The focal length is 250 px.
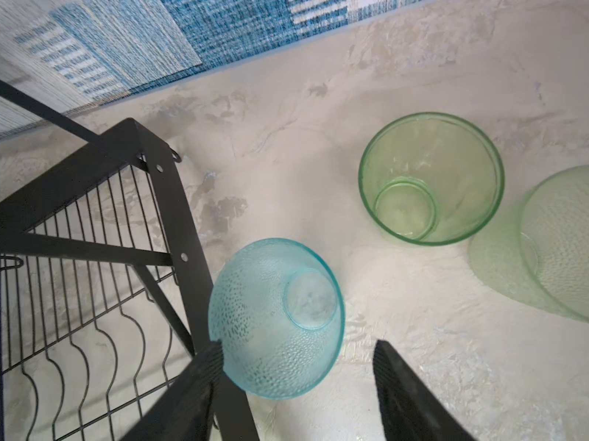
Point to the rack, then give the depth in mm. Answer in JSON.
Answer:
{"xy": [169, 214], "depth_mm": 238}

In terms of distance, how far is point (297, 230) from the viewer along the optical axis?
263 millimetres

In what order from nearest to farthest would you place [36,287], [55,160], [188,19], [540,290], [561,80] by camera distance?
[540,290] → [561,80] → [188,19] → [36,287] → [55,160]

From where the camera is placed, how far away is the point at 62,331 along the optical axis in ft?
0.960

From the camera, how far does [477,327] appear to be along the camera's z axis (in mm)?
207

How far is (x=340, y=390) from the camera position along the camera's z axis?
0.732ft

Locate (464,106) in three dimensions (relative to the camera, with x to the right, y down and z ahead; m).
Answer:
(0.171, -0.107, 0.246)

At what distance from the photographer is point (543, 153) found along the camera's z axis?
220mm

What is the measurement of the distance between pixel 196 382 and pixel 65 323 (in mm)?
333

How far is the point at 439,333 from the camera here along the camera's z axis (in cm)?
21.3

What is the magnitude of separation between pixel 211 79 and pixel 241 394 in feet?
1.143

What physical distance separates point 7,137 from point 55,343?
0.368 m

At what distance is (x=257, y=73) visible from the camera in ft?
1.049

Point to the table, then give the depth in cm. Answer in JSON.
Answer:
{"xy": [444, 343], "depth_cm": 21.1}

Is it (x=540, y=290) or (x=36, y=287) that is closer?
(x=540, y=290)

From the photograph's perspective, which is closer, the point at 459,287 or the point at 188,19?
the point at 459,287

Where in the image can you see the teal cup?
[276,317]

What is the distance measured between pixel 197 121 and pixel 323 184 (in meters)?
0.192

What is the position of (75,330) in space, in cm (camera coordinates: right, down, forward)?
(-24.5, 11.6, 28.2)

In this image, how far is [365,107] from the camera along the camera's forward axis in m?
0.272
